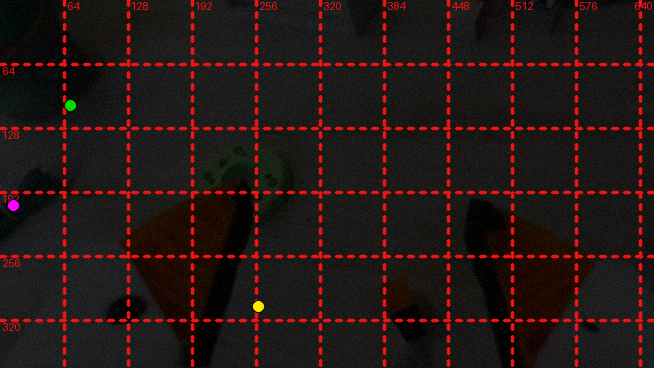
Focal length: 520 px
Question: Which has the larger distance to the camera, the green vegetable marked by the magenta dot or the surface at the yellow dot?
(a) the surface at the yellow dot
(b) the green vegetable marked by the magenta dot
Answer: b

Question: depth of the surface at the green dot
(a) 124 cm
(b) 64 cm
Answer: b

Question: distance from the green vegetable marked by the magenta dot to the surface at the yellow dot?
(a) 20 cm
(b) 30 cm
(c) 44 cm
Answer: b

